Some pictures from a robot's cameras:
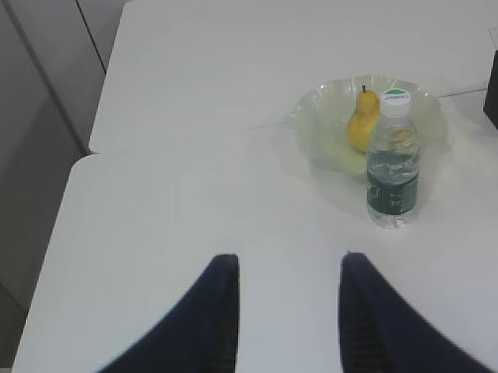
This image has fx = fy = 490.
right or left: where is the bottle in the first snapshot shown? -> right
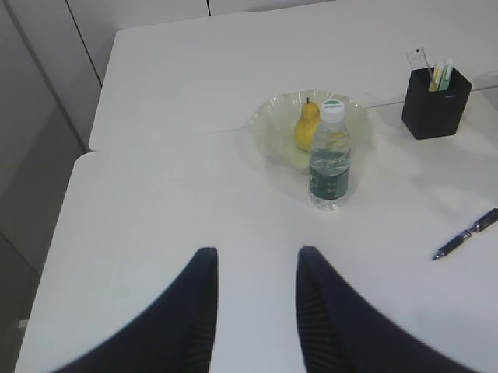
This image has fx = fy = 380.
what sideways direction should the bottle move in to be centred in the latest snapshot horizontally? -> left
